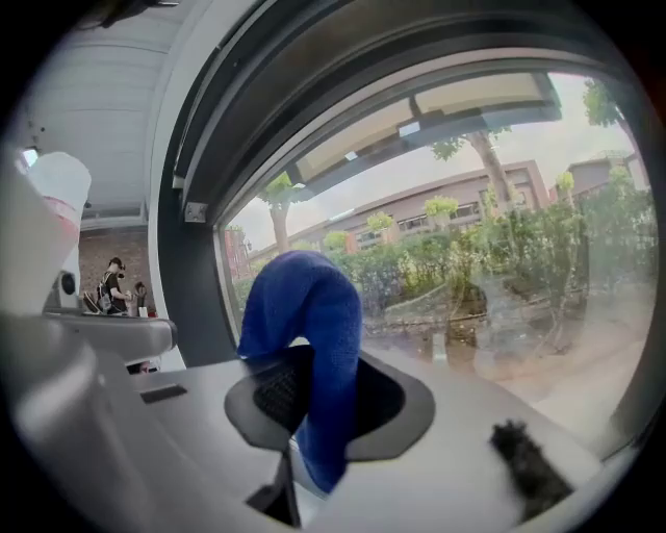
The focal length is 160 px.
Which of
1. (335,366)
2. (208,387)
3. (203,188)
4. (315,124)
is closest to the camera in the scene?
(208,387)

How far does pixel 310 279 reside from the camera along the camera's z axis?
0.082m

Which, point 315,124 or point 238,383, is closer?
point 238,383

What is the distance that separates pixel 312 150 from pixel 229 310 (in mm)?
336

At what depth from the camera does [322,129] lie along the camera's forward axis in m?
0.130

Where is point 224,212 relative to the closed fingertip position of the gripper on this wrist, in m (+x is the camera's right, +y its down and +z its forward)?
(-0.200, -0.158, 0.145)

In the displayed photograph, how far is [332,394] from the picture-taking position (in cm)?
6.7

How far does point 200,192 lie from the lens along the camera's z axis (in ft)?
0.688

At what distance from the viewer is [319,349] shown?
7.1 cm

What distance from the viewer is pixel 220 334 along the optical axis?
275mm

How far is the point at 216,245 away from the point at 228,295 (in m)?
0.111

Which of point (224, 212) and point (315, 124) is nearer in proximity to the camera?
point (315, 124)

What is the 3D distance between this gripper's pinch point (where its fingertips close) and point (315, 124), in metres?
0.195

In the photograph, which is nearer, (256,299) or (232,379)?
(232,379)

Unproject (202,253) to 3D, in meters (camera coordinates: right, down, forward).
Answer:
(-0.270, -0.031, 0.265)

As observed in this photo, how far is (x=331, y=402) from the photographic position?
0.067 metres

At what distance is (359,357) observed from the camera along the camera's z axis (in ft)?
0.230

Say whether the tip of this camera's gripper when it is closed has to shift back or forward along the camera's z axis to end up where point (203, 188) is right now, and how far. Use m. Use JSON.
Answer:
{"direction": "forward", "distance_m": 0.100}

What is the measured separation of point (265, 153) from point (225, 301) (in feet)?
0.955

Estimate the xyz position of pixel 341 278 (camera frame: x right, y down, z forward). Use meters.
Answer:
(0.004, 0.005, 0.080)

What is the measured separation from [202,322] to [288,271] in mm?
309

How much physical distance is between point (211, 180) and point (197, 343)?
0.994ft

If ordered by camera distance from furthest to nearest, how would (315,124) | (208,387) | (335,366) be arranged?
(315,124) → (335,366) → (208,387)

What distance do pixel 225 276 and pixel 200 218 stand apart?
135mm

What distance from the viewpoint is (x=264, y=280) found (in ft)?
0.286

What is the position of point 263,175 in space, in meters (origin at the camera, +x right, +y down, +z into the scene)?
(-0.097, -0.127, 0.186)
